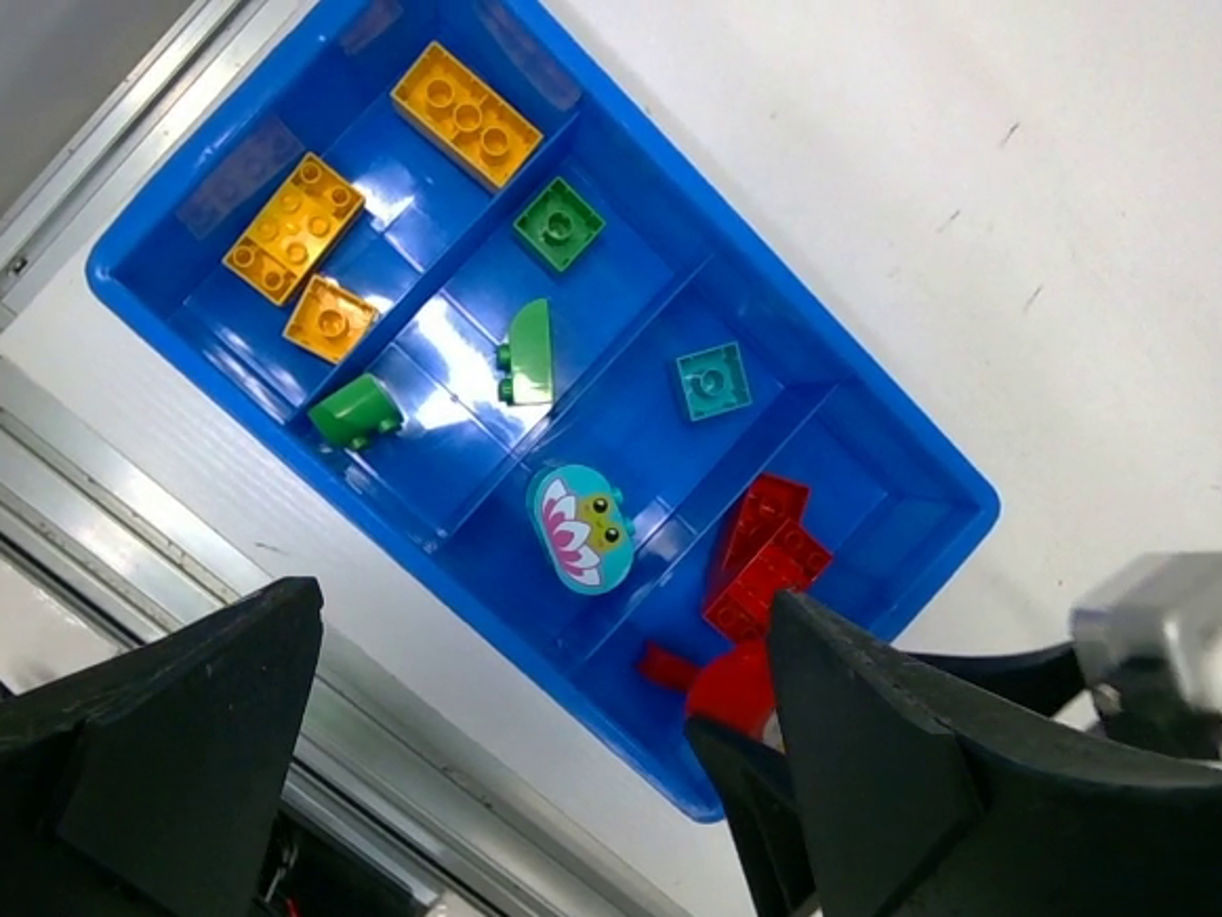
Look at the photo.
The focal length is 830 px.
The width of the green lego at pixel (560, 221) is 3.2 centimetres.
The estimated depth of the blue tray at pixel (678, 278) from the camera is 39.8 centimetres.
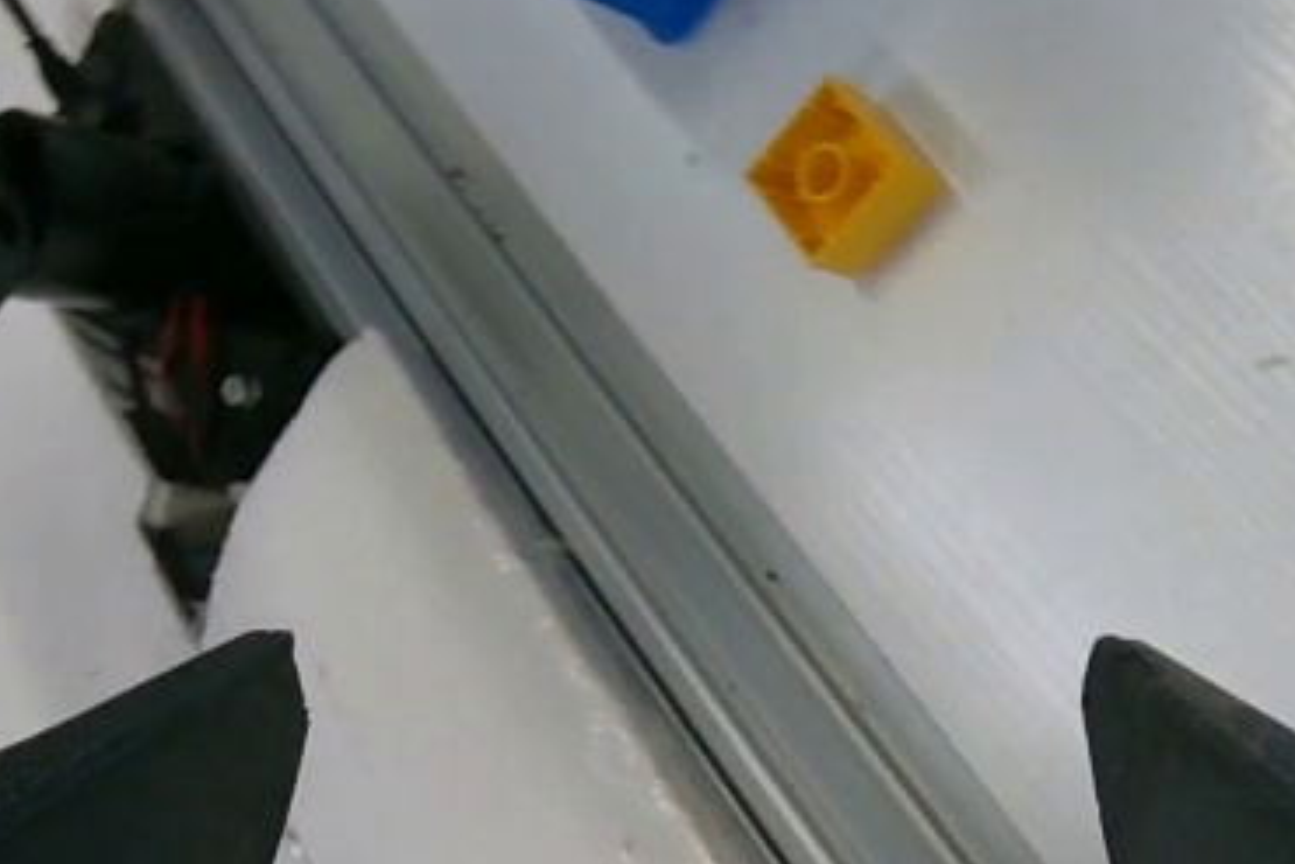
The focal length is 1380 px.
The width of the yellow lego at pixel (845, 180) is 3.7 centimetres.
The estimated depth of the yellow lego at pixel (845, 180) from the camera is 30.8 centimetres.
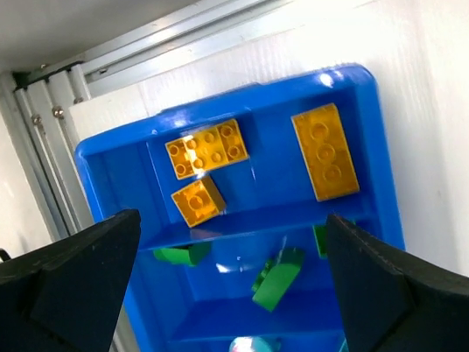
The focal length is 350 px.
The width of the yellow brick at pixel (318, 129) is 3.1 centimetres.
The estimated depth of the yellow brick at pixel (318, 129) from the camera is 24.6 centimetres.
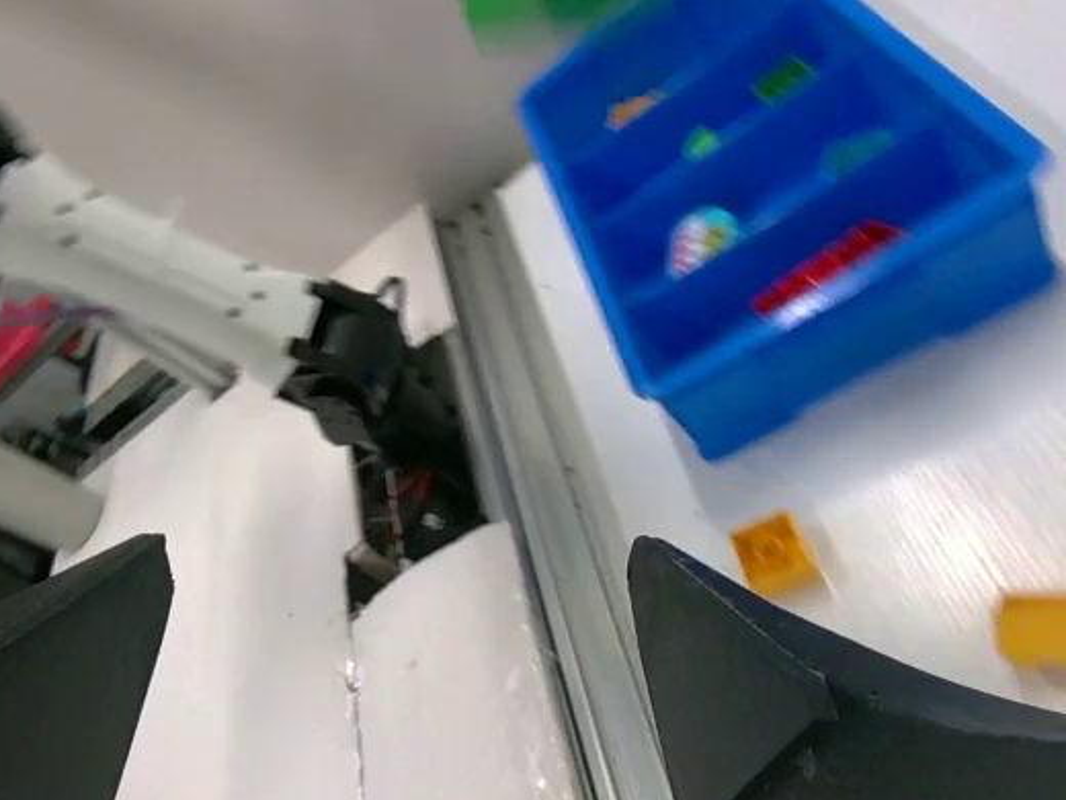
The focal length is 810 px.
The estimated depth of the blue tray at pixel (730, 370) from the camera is 39.2 centimetres.
